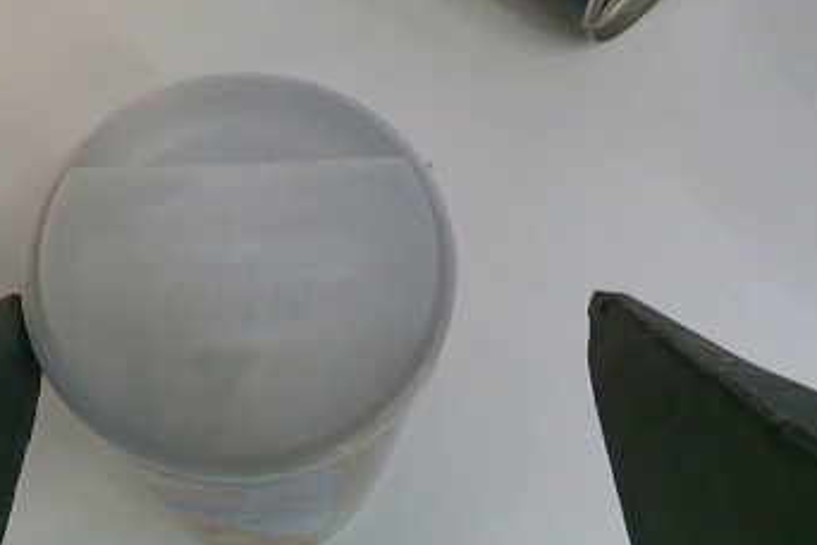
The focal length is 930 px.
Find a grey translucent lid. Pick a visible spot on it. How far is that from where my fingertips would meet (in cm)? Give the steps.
Where the fingertips would meet: at (311, 323), depth ≈ 14.9 cm
Grey translucent lid: at (240, 295), depth ≈ 13.6 cm
Forward = object depth − fingertip depth = 13.6 − 14.9 = -1.3 cm
Right of the fingertips ≈ -1.0 cm
Down from the fingertips ≈ -0.6 cm
Straight-line distance = √(forward² + right² + down²) = √((-1.3)² + (-1.0)² + (-0.6)²) = 1.7 cm
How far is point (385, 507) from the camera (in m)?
0.24
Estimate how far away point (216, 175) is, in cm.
14.4
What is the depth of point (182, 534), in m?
0.23
